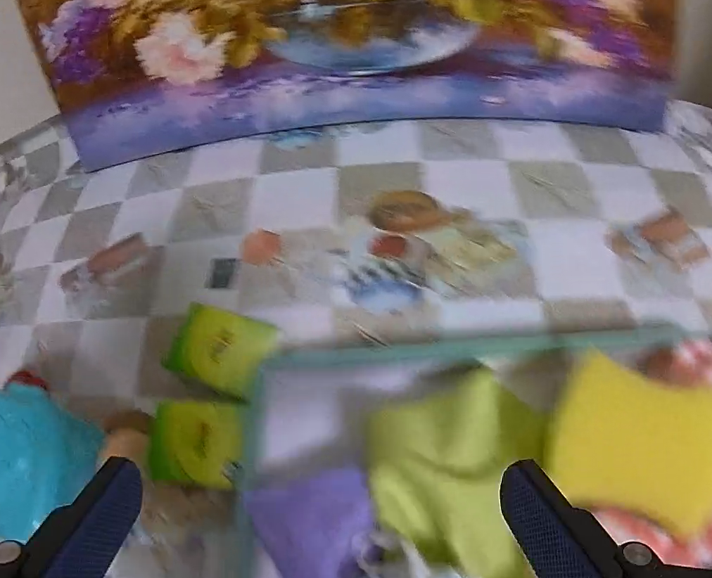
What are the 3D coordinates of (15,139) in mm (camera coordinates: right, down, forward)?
(-419, -205, 397)

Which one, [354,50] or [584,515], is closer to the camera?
[584,515]

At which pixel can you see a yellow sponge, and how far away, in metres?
(646,450), 0.156 metres

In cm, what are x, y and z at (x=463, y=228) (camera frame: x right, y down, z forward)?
(7.5, -4.3, 29.2)

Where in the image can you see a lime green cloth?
(442, 471)

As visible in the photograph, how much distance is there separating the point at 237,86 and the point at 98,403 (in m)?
0.282

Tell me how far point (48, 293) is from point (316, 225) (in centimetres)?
25.0

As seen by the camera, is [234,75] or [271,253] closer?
[271,253]

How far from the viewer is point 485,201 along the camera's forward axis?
11.86 inches

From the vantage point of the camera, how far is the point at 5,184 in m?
0.432

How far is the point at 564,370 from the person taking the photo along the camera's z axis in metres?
0.225

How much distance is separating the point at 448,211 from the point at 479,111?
0.117 m

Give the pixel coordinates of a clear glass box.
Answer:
(450,349)

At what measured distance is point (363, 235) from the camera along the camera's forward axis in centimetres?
29.8

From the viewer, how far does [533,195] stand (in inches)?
11.83

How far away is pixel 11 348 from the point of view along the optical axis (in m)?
0.292

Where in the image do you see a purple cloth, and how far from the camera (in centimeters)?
(309,534), 17.6 centimeters

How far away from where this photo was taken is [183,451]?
212 mm

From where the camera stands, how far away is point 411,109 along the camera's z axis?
34.9 cm

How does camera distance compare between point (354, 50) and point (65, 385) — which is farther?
point (354, 50)

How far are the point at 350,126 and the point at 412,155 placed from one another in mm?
68
